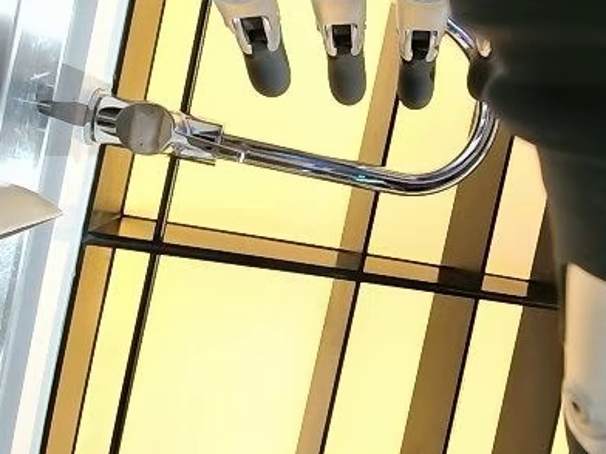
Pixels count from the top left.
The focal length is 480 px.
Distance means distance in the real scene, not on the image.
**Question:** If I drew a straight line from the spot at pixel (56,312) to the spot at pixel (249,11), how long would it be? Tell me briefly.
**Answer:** That's roughly 0.445 m.

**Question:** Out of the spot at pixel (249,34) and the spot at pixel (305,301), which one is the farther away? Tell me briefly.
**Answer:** The spot at pixel (305,301) is further.

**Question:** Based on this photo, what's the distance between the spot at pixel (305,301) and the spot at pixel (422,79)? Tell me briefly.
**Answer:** approx 0.551 m

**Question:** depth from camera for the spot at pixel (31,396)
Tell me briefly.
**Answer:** The camera is 0.513 m from the spot at pixel (31,396).

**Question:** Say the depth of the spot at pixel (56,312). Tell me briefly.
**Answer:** Approximately 0.513 m.

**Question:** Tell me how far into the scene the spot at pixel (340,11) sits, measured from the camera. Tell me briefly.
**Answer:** About 0.168 m.

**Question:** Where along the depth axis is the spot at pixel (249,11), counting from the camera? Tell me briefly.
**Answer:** I'd say 0.152 m.

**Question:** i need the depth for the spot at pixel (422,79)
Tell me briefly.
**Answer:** Estimated at 0.200 m.

